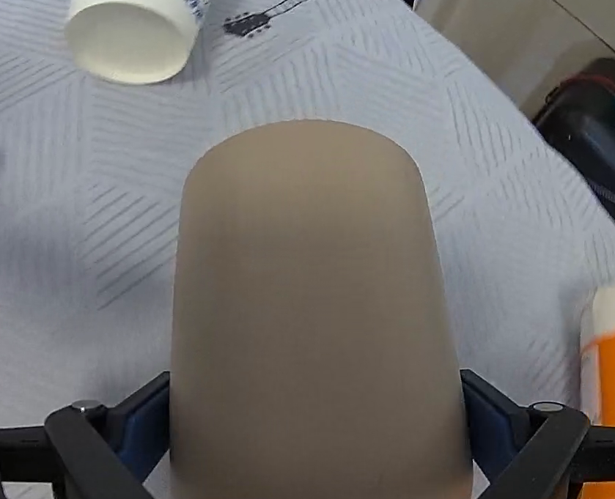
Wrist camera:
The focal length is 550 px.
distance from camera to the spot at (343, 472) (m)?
0.091 m
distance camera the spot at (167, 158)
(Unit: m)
0.209 m
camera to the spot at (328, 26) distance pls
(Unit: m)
0.259 m
